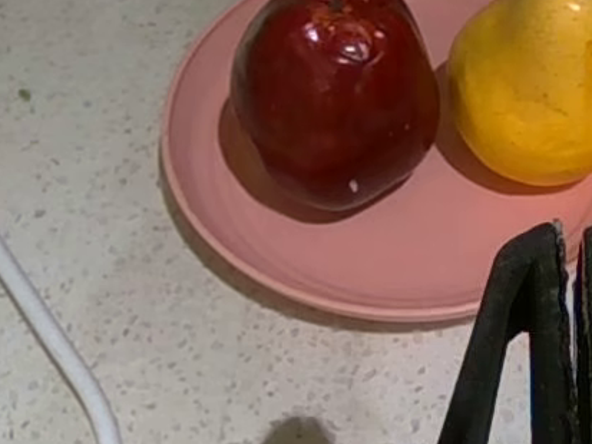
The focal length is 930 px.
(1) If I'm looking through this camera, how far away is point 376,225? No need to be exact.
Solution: Approximately 37 centimetres.
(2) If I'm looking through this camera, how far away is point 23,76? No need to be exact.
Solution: Approximately 45 centimetres.
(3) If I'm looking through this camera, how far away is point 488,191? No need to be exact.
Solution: Approximately 37 centimetres.
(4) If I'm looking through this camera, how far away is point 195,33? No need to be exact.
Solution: Approximately 45 centimetres.
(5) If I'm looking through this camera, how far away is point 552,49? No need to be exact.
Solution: Approximately 32 centimetres.
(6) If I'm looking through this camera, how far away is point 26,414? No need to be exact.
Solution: Approximately 35 centimetres.
